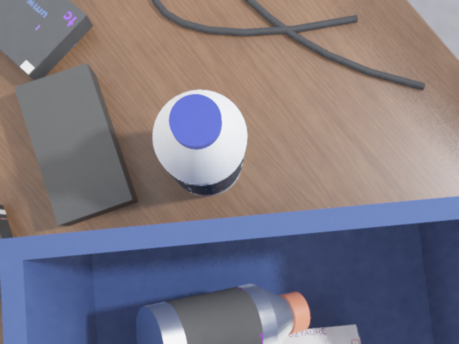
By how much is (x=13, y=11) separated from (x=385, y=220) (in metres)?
0.350

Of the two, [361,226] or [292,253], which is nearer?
[361,226]

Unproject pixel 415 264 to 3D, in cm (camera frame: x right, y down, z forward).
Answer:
(15.5, 7.7, 49.5)

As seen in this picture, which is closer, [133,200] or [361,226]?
[361,226]

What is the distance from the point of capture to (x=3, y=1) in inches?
19.50

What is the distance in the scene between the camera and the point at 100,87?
51.2 cm

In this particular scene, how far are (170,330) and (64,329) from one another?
0.074 m

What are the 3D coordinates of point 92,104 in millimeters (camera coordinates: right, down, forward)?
(-110, -54, 479)

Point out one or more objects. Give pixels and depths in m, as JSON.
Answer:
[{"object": "bottle", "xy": [201, 141], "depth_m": 0.332}]

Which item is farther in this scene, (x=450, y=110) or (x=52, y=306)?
(x=450, y=110)

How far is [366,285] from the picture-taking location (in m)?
0.493

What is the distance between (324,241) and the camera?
497 millimetres

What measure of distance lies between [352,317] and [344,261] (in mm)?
46

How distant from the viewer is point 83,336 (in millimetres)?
445

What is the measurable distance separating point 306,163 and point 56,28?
0.238 m

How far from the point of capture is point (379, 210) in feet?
1.093

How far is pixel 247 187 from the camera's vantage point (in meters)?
0.505

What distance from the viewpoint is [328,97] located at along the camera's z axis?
1.686 ft
